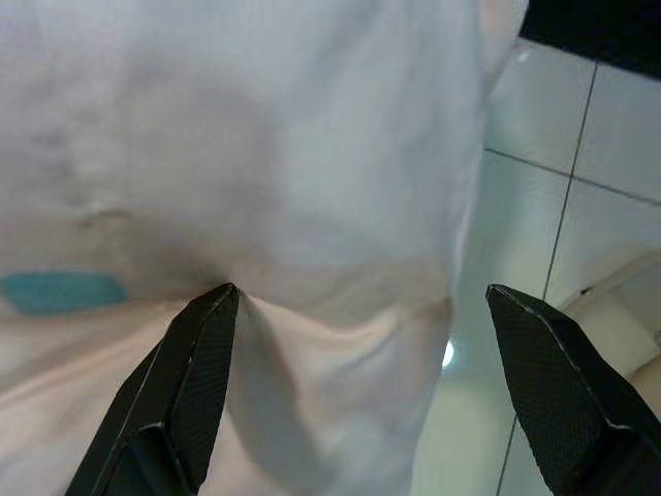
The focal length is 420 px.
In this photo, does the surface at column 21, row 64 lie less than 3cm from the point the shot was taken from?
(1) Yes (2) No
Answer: 2
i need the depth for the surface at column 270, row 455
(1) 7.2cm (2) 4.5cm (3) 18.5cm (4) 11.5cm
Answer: 4
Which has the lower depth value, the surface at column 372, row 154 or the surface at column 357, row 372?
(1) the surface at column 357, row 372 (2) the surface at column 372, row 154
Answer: 2
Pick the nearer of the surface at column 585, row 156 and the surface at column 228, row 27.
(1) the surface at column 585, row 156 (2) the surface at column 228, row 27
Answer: 2
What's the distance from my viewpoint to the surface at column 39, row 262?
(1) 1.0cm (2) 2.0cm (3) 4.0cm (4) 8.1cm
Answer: 4
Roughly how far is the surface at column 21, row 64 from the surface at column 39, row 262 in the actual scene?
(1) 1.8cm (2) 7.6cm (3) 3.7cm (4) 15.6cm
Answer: 3
